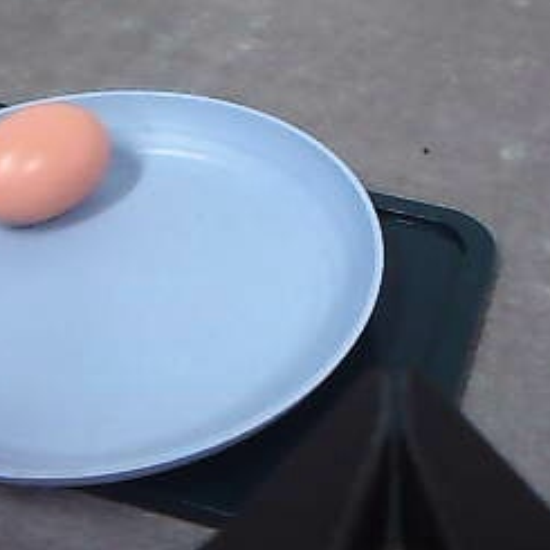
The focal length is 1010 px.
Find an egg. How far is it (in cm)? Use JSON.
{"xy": [43, 158], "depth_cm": 38.5}
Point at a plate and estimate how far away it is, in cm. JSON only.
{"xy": [113, 340], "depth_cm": 36.1}
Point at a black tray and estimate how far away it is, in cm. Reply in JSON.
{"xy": [423, 328], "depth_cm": 38.2}
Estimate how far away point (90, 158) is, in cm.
39.9
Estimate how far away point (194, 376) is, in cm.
35.0
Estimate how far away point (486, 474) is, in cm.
9.4
